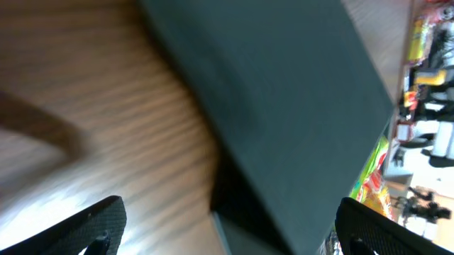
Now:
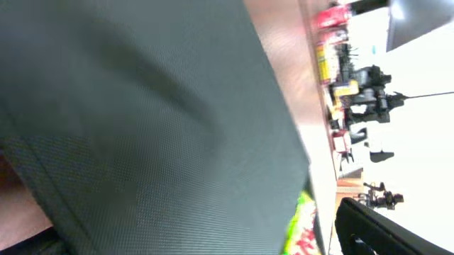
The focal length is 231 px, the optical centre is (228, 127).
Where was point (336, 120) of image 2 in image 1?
[407, 107]
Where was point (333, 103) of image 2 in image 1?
[410, 89]
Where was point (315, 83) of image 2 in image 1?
[400, 60]
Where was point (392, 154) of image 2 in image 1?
out of view
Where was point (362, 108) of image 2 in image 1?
[438, 106]
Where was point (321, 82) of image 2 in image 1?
[406, 62]
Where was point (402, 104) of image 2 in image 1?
out of view
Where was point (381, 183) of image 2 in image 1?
[430, 193]
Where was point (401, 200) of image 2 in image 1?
[447, 217]
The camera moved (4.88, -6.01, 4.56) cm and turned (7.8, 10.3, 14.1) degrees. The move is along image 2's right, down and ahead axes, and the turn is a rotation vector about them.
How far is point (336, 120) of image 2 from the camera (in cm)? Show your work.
In image 1: (407, 107)
Lens distortion: small
Corrected for the turn = (407, 107) rotated by (-7.8, -10.3, -14.1) degrees = (342, 106)
Parallax in y = 106 - 120 = -14 px
Pixels from centre = 106 - 127 = -21 px
Depth = (focal length · move down - pixels from centre · move ahead) / parallax = (231 · (-6.01) - (-21) · 4.56) / (-14) = (-1388.31 - (-95.76)) / (-14) = -1292.55 / (-14) = 92.3 cm
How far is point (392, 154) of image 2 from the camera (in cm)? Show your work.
In image 1: out of view, so can't triangulate
Depth ≈ 124.4 cm
